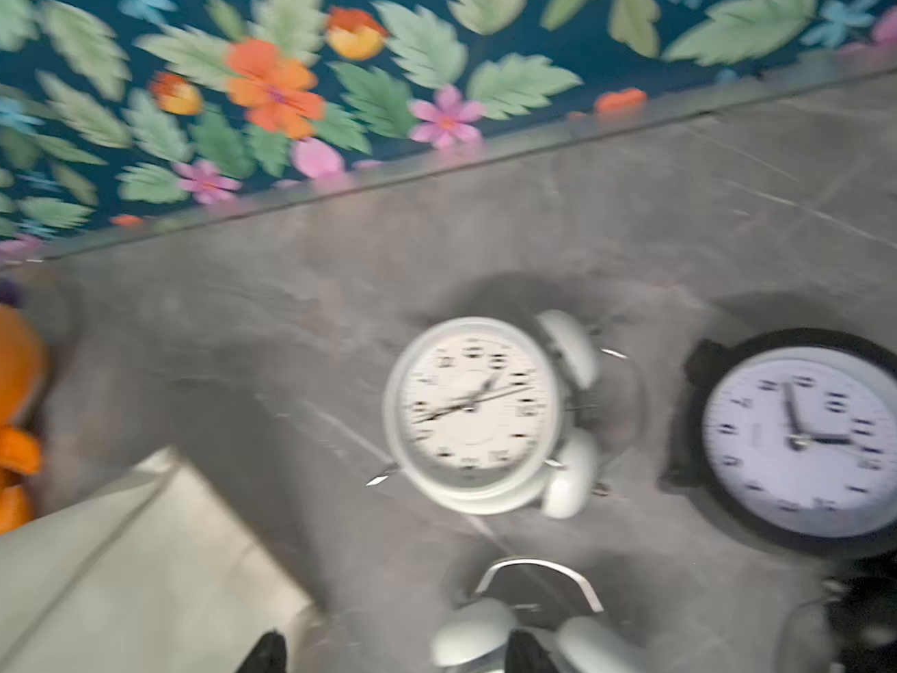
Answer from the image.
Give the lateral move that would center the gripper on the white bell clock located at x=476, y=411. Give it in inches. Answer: right by 2.1 in
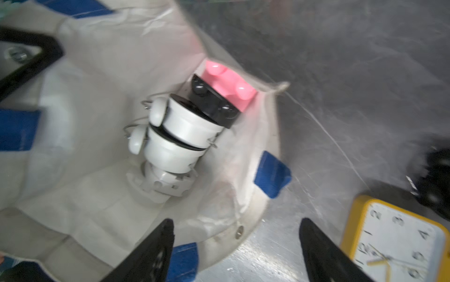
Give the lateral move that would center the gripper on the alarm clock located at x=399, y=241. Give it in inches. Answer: right by 8.9 in
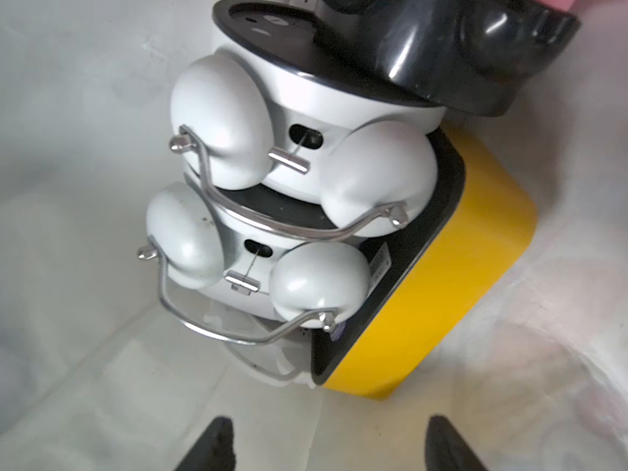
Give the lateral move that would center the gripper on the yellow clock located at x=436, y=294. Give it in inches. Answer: right by 1.8 in
